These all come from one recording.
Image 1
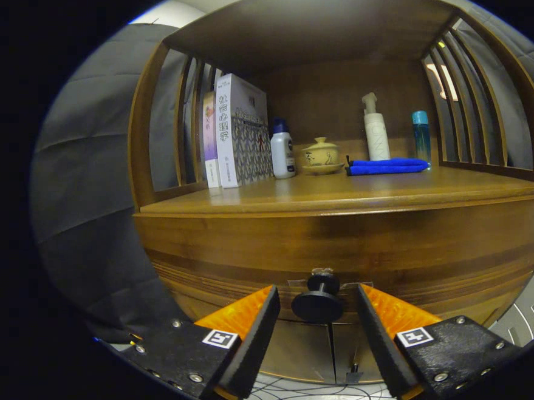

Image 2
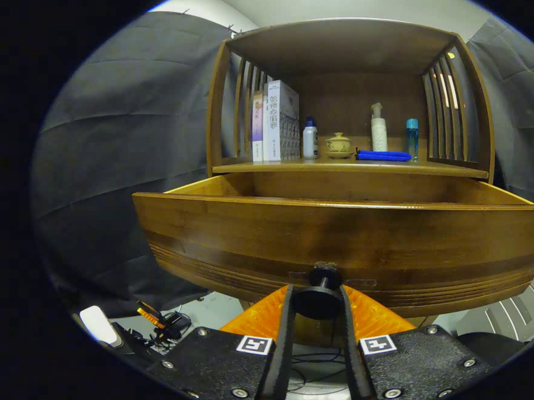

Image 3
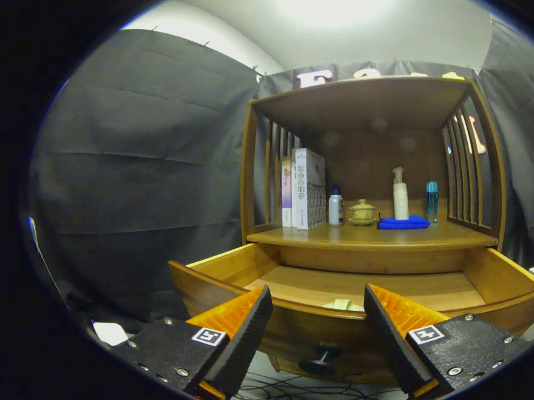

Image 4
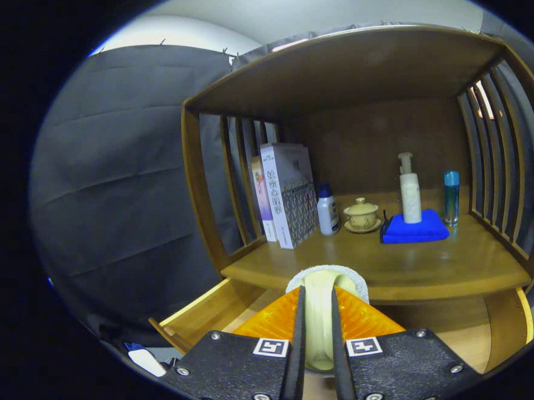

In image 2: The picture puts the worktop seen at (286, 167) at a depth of 31.6 cm.
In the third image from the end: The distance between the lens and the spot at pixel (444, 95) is 27.1 cm.
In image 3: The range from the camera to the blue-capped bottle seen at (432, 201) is 40.4 cm.
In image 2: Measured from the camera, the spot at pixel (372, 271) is 11.9 cm away.
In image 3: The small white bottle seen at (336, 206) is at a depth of 52.3 cm.
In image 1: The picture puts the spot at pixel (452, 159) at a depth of 27.5 cm.
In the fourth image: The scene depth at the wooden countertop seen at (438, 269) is 18.3 cm.
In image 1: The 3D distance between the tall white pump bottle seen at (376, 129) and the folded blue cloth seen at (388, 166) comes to 12.0 cm.
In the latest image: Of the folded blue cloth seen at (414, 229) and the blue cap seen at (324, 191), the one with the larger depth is the blue cap.
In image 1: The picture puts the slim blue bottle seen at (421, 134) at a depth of 28.1 cm.
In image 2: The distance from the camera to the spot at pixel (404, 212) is 9.9 cm.
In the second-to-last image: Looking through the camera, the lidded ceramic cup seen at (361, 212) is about 49.0 cm away.
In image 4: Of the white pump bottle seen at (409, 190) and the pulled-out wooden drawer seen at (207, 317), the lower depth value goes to the pulled-out wooden drawer.
